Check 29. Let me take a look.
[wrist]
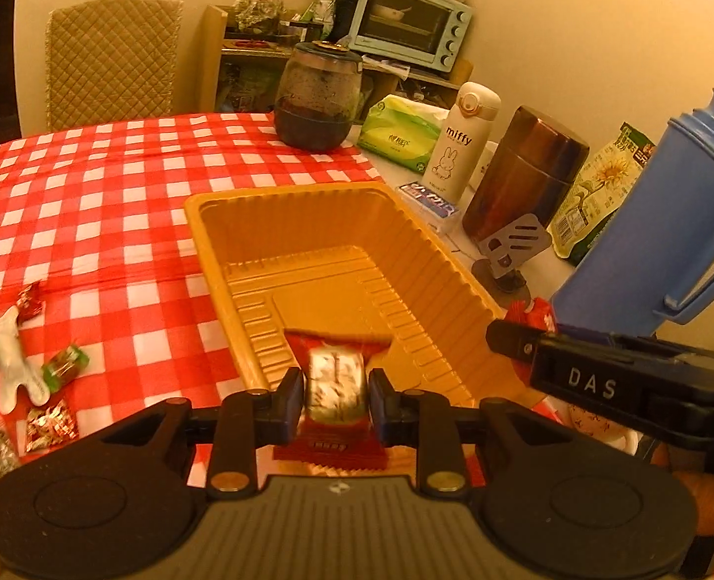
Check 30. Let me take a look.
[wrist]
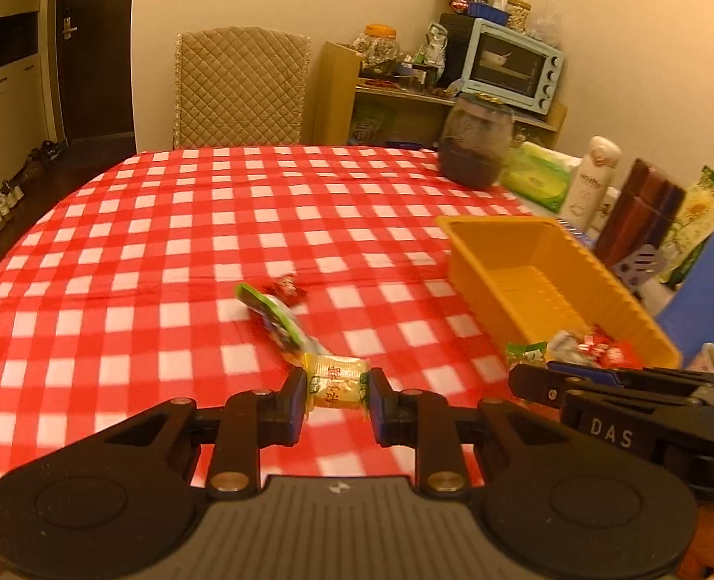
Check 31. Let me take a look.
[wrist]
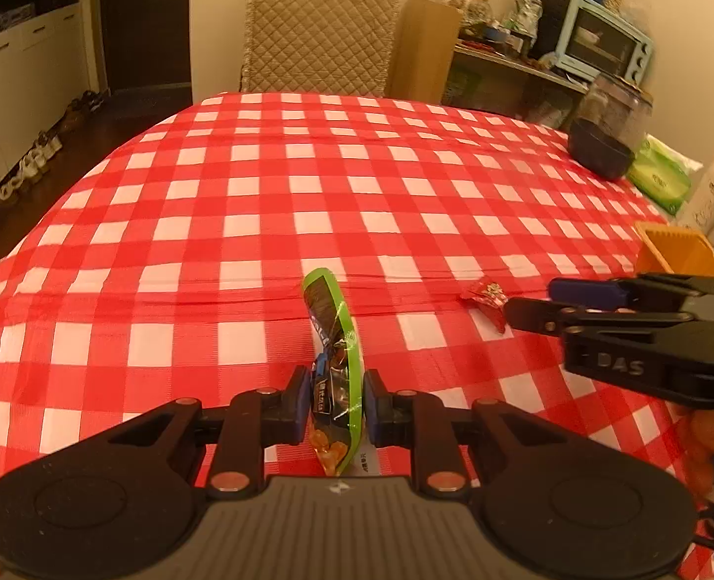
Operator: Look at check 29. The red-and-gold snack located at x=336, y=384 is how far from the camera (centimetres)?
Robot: approximately 13.9cm
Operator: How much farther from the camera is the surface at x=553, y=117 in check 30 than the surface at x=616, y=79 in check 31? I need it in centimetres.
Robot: 84.7cm
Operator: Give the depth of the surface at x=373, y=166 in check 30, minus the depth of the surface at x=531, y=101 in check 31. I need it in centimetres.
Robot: -56.5cm
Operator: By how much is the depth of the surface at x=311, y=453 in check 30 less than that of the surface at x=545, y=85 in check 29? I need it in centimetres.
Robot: 66.7cm
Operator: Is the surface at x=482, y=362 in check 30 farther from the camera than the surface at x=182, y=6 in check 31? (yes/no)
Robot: no
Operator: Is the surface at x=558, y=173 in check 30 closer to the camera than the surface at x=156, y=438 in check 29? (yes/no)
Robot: no
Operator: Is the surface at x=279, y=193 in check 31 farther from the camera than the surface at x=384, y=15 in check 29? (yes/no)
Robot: no
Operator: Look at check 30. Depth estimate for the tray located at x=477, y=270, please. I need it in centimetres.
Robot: approximately 32.9cm
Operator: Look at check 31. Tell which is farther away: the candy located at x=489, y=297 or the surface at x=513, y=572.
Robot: the candy located at x=489, y=297
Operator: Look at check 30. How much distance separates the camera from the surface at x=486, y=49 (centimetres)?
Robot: approximately 105.3cm
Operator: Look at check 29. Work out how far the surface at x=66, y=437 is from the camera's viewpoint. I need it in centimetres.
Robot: approximately 17.1cm
